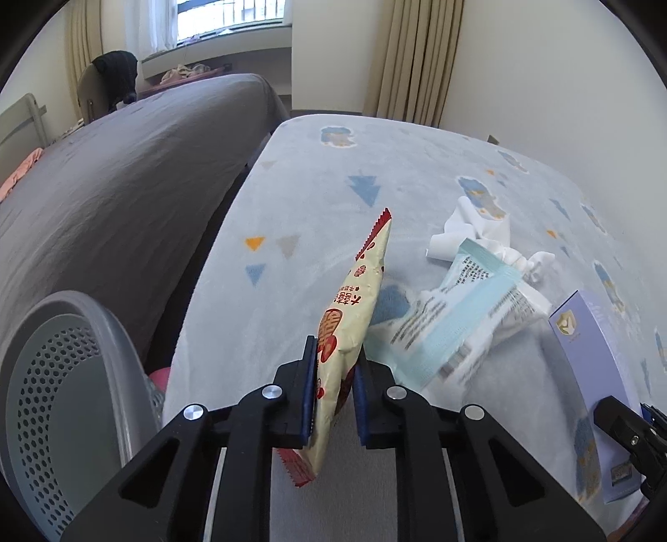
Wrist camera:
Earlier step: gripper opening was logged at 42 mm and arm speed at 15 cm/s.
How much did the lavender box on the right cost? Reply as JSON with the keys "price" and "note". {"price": null, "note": "I can't tell what the box cost from the photo."}
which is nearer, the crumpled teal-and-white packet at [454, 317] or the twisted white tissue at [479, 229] The crumpled teal-and-white packet
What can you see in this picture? My gripper's dark jaws are around a cream and red snack wrapper above a pale patterned sheet, with a teal-and-white packet, white tissue and a lavender box nearby, and a grey basket and a grey-covered bed to the left.
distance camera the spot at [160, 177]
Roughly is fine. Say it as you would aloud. Thirty-six centimetres
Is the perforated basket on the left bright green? No, the perforated basket on the left is grey.
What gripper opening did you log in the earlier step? I logged a gripper opening of 42 mm.
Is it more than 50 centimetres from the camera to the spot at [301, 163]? No
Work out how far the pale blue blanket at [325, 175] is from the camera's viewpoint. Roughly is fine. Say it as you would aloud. Twenty-five centimetres
